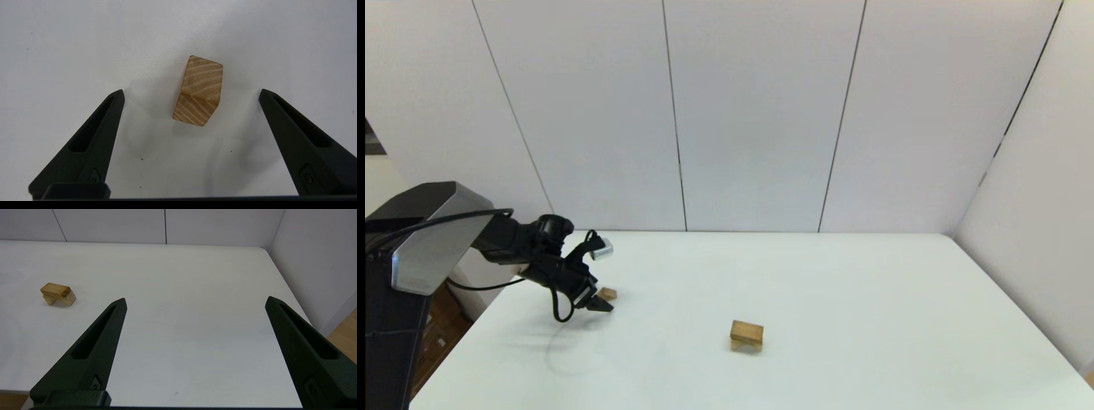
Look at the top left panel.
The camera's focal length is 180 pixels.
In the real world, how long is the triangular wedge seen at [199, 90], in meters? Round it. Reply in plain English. I'd guess 0.05 m.
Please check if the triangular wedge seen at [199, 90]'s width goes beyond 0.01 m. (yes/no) yes
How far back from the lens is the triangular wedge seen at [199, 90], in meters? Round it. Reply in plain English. The depth is 0.11 m.
